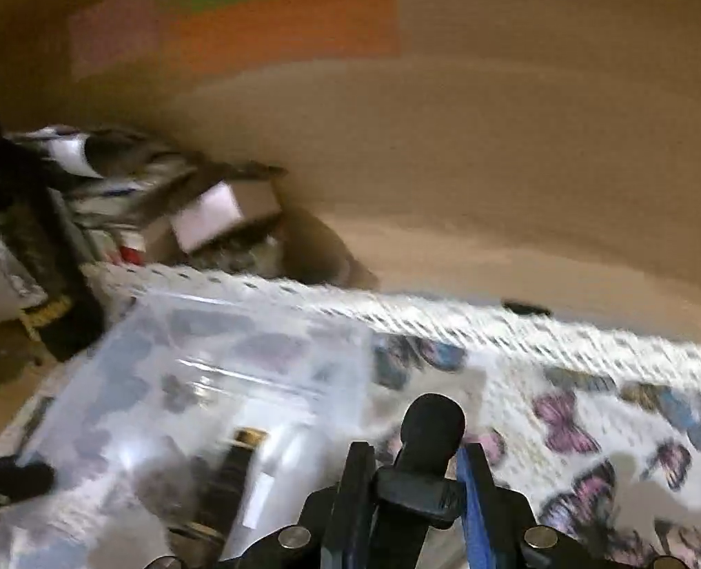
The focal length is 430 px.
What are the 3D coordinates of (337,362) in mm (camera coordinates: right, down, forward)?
(-10, 56, 307)

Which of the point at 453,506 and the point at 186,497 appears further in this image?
the point at 186,497

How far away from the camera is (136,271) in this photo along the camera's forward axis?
1.183 feet

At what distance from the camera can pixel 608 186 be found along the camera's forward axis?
11.39 inches

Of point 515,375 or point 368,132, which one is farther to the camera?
point 368,132

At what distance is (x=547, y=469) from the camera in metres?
0.218

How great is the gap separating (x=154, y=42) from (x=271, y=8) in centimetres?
13.8

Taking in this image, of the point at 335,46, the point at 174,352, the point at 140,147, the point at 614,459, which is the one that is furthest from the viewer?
the point at 140,147

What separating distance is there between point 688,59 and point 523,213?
19.5 cm

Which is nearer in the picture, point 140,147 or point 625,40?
point 625,40

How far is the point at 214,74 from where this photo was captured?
353 mm

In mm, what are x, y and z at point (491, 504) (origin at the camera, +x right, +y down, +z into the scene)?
(30, 48, 80)

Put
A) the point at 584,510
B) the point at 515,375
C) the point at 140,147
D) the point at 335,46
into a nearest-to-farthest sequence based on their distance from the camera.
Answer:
1. the point at 584,510
2. the point at 515,375
3. the point at 335,46
4. the point at 140,147

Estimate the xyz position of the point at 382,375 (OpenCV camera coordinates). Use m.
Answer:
(0.022, 0.064, 0.296)

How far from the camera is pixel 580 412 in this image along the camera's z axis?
0.247 metres

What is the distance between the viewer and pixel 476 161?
324 mm

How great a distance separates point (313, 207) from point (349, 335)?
140mm

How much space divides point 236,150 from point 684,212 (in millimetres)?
405

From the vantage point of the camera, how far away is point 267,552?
0.223 ft

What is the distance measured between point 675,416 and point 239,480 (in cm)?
29.7

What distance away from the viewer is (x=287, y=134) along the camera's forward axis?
0.368m

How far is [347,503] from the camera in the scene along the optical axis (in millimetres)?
82

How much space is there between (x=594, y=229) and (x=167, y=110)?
42.1 centimetres
